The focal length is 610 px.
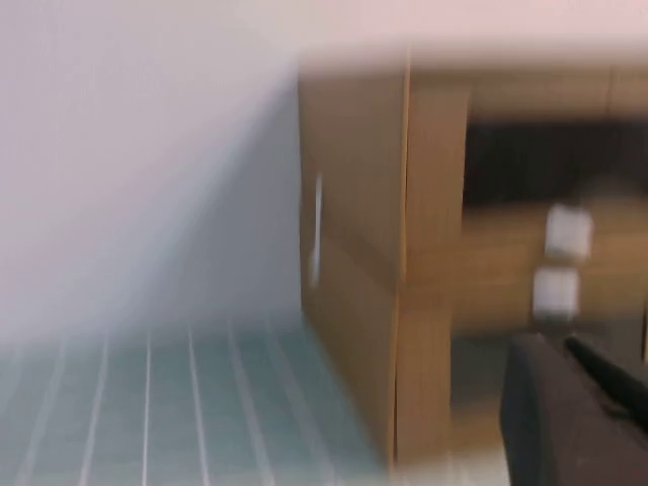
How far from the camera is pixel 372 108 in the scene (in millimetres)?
447

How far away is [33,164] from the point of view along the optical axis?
58.9 cm

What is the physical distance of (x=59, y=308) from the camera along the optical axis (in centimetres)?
62.9

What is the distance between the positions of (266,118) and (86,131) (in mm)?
175

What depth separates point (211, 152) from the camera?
626 mm

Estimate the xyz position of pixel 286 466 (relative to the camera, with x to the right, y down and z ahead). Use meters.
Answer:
(-0.024, 0.164, 0.471)

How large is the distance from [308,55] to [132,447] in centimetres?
40.3

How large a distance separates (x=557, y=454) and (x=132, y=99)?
58.3 centimetres

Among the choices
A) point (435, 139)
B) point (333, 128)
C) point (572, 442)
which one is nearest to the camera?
point (572, 442)

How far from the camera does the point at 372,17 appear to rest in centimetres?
62.8

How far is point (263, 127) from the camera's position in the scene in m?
0.633

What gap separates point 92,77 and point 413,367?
0.396 metres

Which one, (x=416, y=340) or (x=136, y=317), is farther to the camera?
(x=136, y=317)

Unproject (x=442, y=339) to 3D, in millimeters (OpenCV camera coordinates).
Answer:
(93, 66, 456)

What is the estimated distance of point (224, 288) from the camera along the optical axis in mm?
667

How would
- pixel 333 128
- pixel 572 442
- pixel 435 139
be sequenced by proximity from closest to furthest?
1. pixel 572 442
2. pixel 435 139
3. pixel 333 128

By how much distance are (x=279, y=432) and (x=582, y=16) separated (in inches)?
21.68

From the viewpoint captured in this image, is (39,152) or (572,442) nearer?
(572,442)

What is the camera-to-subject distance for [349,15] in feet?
2.041

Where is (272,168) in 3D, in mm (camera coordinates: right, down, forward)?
(-47, -88, 647)

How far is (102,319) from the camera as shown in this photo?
0.643 m

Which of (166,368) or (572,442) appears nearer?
(572,442)

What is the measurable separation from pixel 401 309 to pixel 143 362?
12.40 inches
